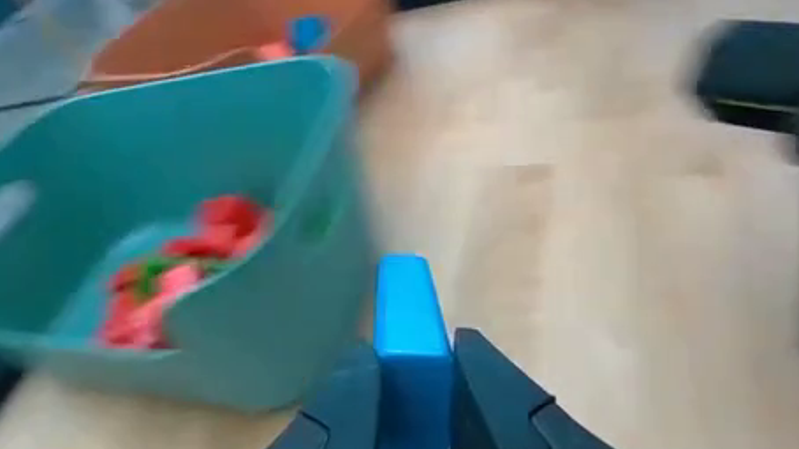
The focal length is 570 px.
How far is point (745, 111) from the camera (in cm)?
19.3
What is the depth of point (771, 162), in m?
0.32
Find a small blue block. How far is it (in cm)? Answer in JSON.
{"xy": [410, 335], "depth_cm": 10.2}
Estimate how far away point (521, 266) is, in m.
0.33
